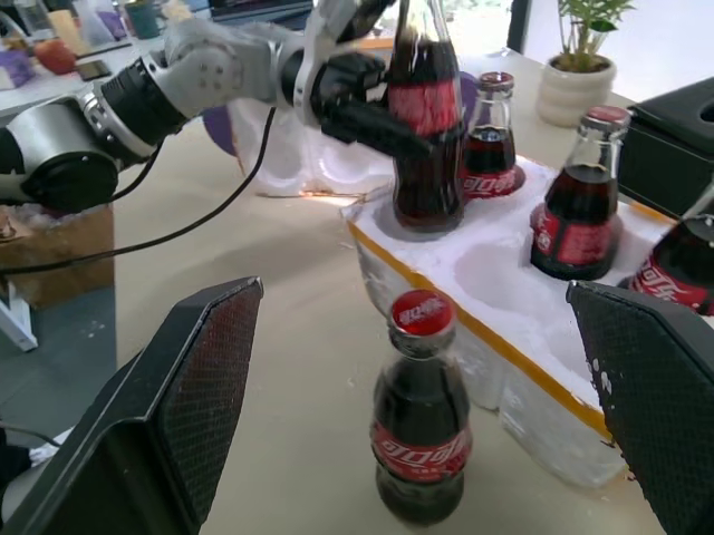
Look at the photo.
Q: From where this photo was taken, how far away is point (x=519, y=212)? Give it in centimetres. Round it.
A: 34 centimetres
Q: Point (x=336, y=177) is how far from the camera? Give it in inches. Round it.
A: 21 inches
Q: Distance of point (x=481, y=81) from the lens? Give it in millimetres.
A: 322 millimetres
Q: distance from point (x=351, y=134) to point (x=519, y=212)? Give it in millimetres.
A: 144 millimetres
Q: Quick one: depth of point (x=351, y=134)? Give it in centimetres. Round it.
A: 31 centimetres
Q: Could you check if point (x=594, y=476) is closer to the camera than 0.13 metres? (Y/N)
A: N
